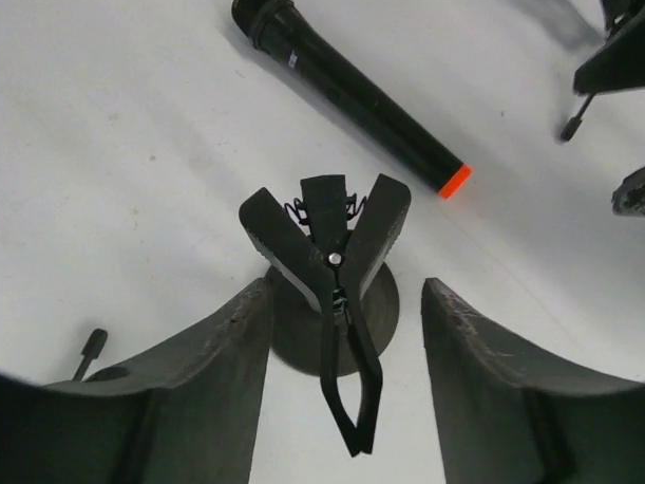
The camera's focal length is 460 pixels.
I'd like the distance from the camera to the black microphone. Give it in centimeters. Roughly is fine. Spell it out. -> Thirty-seven centimetres.
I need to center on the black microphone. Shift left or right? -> Left.
